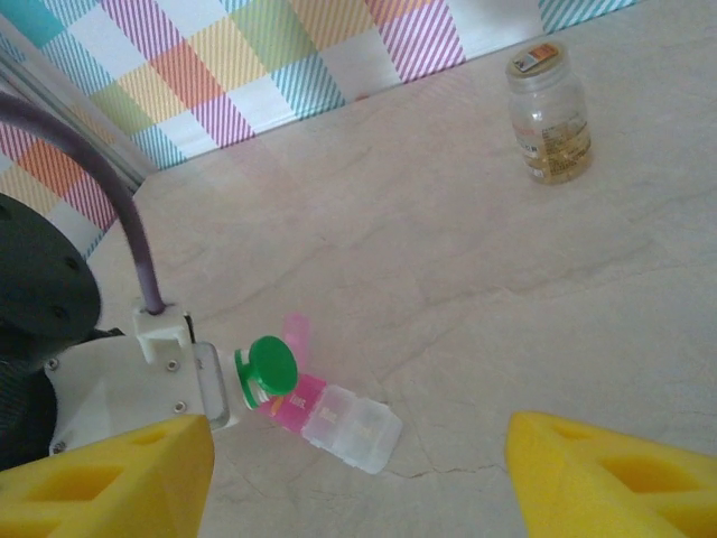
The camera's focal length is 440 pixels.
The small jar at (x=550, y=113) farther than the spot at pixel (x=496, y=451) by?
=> Along the optical axis, the small jar at (x=550, y=113) is offset behind the spot at pixel (x=496, y=451) by 5.6 centimeters.
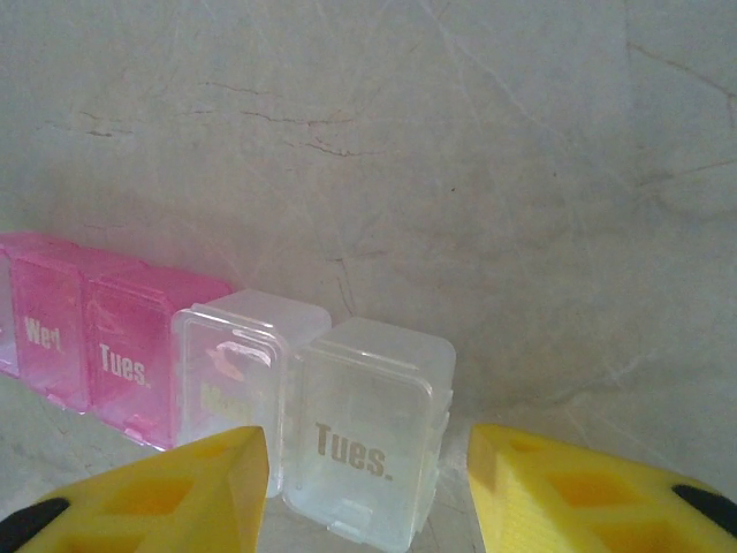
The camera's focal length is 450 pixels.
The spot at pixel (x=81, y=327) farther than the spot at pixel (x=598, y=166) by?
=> Along the optical axis, the spot at pixel (x=81, y=327) is offset behind the spot at pixel (x=598, y=166) by 3.0 centimeters.
